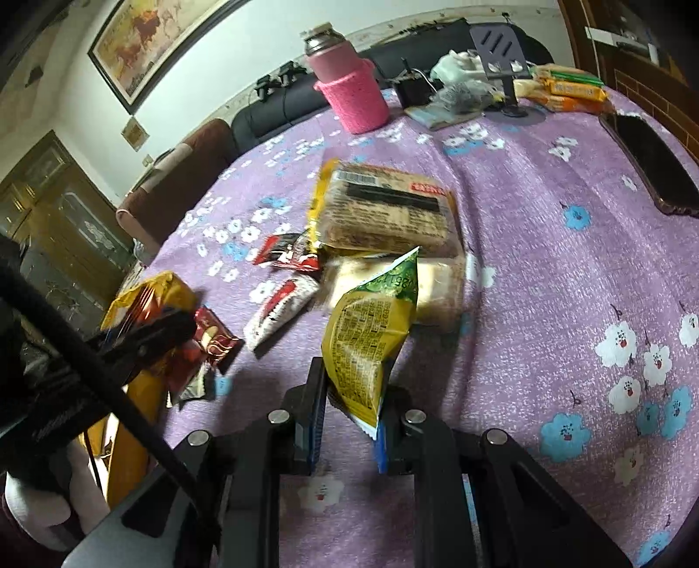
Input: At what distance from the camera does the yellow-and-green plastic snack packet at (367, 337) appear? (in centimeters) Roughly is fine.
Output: 9 centimeters from the camera.
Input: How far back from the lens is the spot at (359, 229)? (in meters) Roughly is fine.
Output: About 0.14 meters.
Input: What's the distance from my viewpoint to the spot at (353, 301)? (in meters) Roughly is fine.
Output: Around 0.10 meters.
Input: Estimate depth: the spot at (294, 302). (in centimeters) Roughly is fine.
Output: Roughly 18 centimeters.
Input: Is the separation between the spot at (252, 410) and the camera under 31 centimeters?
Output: yes
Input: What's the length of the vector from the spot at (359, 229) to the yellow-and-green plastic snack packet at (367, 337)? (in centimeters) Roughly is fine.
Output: They're about 7 centimeters apart.
